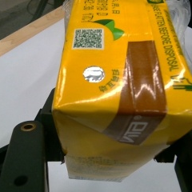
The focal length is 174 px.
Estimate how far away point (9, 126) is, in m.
0.265
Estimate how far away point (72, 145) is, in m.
0.073
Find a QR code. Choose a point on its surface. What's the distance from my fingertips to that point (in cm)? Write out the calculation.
Where the fingertips would meet: at (101, 105), depth ≈ 11.2 cm
QR code: at (87, 38), depth ≈ 6.5 cm
Ahead = object depth − fingertip depth = 6.5 − 11.2 = -4.7 cm
Right of the fingertips ≈ -1.0 cm
Down from the fingertips ≈ -2.8 cm
Total distance = √(ahead² + right² + down²) = √((-4.7)² + (-1.0)² + (-2.8)²) = 5.6 cm
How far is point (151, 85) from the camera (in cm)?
5.5
